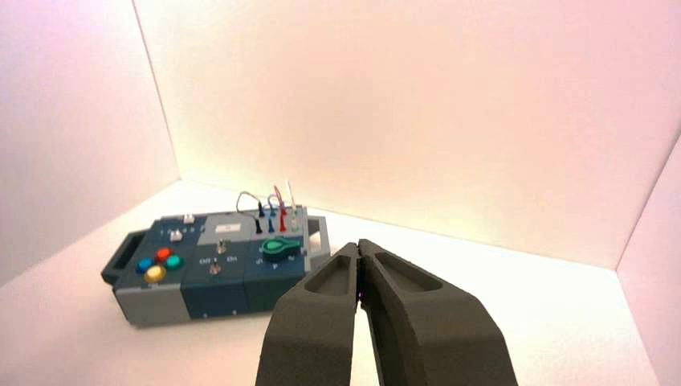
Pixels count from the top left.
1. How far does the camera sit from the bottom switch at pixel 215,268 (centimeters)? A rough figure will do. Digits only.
58
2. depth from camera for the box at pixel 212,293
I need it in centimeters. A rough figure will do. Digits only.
55
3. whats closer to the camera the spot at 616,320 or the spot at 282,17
spot at 616,320
